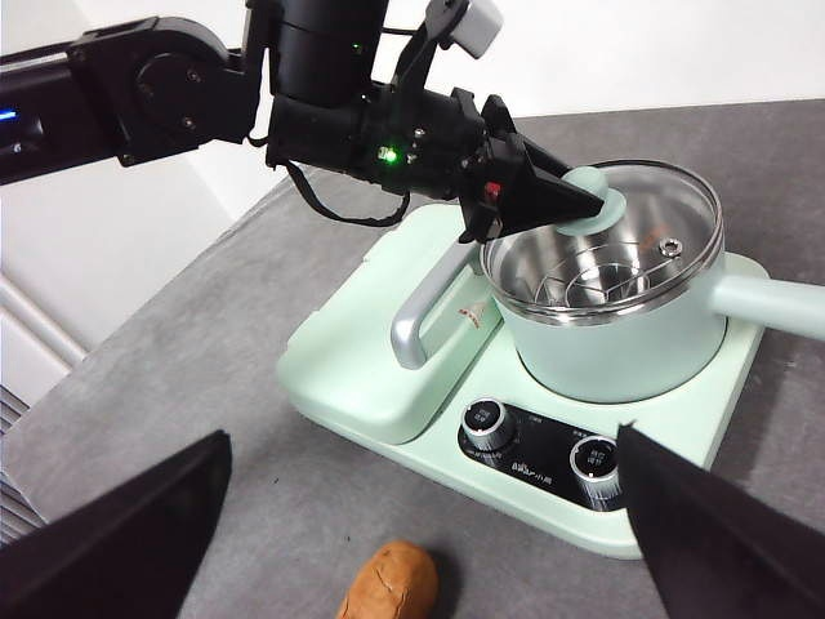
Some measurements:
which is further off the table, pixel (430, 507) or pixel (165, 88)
pixel (165, 88)
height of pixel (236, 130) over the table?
30.4cm
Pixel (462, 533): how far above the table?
0.0cm
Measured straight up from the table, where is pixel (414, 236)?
8.8cm
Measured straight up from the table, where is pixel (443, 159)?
24.4cm
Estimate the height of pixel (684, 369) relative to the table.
6.9cm
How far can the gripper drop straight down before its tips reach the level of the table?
29.9cm
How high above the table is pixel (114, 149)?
32.5cm
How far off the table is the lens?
39.6cm
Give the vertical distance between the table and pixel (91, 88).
35.5cm
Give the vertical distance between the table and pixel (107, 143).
33.0cm
